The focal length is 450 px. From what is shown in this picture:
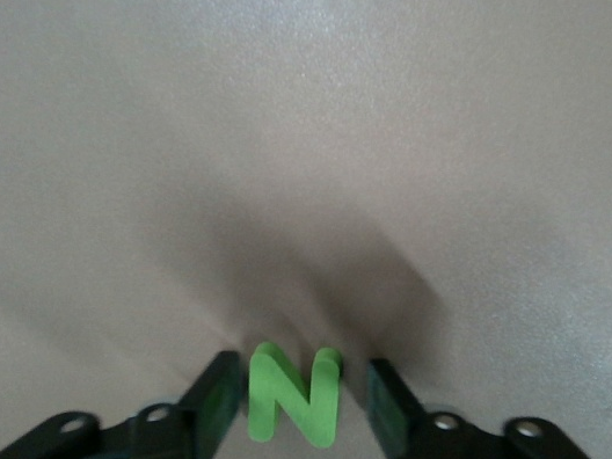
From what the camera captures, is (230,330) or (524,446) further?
(230,330)

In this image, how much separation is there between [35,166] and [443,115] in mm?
133

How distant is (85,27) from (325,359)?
129mm

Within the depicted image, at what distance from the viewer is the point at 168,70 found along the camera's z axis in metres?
0.141

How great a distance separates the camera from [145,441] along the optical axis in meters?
0.106

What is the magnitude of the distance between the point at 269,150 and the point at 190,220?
0.115 ft

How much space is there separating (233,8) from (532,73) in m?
0.092

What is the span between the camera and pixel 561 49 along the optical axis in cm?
12.6

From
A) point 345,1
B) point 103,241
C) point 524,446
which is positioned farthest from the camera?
point 103,241

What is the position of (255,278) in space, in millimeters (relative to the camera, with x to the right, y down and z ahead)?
(-16, 16, 150)

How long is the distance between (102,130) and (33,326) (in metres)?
0.074

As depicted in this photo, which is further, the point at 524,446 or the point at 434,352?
the point at 434,352

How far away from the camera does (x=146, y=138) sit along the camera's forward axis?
146mm

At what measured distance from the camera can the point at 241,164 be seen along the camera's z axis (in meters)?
0.144

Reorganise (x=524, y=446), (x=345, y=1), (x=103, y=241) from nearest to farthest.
(x=524, y=446)
(x=345, y=1)
(x=103, y=241)

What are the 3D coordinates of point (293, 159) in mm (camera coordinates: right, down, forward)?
(-4, -22, 141)

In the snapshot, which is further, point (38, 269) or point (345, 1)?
point (38, 269)

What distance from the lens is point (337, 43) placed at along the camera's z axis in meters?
0.133

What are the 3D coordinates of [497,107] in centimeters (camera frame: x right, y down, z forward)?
(5.8, -3.7, 13.1)

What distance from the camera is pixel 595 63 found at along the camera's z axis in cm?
12.5

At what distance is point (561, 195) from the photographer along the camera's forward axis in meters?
0.133

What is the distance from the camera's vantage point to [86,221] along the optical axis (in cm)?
15.3

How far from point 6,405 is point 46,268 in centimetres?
5.5
